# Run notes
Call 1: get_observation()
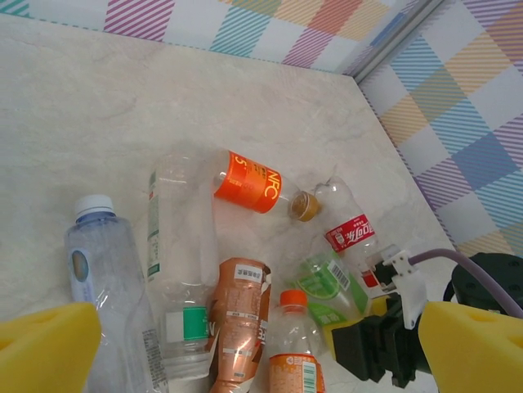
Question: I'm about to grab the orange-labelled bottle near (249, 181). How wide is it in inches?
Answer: Approximately 2.1 inches

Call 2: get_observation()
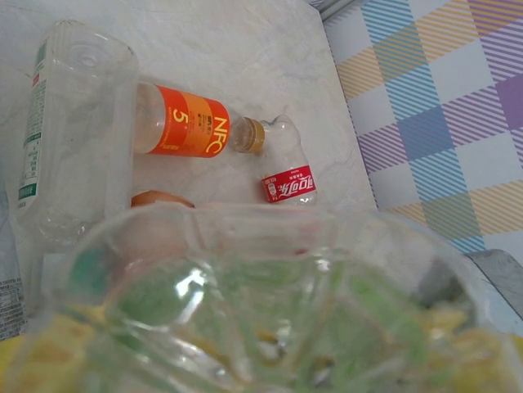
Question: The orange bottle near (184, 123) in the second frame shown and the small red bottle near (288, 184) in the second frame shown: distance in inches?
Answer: Approximately 5.9 inches

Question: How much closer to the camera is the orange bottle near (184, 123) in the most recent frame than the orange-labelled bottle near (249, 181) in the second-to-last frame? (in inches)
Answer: 4.2 inches

